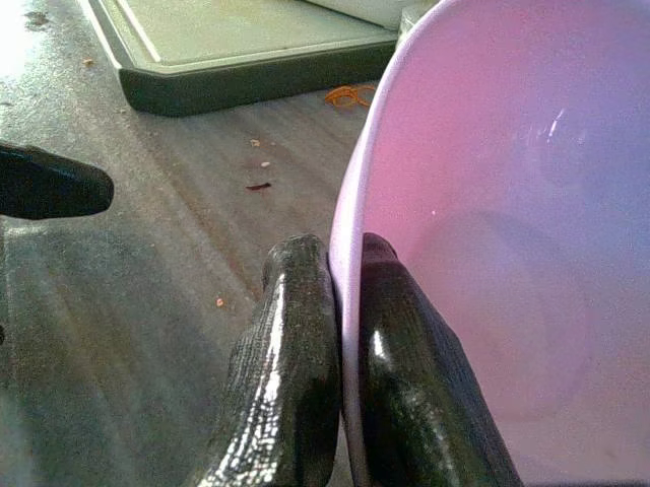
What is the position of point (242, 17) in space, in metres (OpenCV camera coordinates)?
(-0.056, -0.152, 0.279)

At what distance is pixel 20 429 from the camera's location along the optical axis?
0.115m

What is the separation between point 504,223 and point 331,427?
0.366 ft

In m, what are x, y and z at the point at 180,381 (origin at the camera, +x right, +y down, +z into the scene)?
(-0.044, 0.043, 0.126)

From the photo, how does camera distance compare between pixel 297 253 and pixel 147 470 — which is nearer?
pixel 297 253

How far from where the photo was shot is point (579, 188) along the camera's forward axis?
143mm

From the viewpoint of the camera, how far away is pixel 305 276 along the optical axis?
0.070 meters

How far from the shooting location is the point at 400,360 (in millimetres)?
59

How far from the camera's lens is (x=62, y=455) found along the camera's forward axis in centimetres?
11.0

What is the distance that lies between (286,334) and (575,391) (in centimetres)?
12.4

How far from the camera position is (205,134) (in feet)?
0.711

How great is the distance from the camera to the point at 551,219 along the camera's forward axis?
147mm

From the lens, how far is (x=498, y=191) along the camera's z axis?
0.143m

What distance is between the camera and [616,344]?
143mm

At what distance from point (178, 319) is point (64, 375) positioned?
0.119 ft

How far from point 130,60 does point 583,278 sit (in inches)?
9.49

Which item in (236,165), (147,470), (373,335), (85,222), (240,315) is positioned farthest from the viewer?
(236,165)

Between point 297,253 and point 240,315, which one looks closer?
point 297,253

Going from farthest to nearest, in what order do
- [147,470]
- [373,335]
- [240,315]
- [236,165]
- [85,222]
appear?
[236,165]
[85,222]
[240,315]
[147,470]
[373,335]

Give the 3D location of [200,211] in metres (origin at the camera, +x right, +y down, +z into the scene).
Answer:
(-0.053, -0.013, 0.177)

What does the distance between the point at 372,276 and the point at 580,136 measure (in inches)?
4.30

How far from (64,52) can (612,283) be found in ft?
1.106

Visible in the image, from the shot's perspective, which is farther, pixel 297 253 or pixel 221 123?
pixel 221 123
